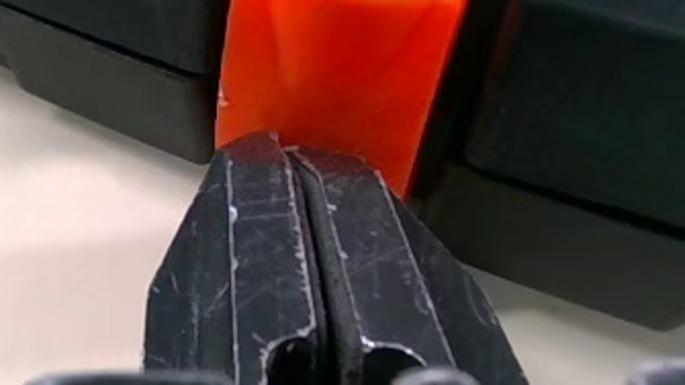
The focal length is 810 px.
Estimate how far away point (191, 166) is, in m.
0.138
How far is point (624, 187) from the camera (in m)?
0.096
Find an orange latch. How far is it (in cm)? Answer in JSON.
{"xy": [344, 50], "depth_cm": 9.0}
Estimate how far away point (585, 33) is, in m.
0.085
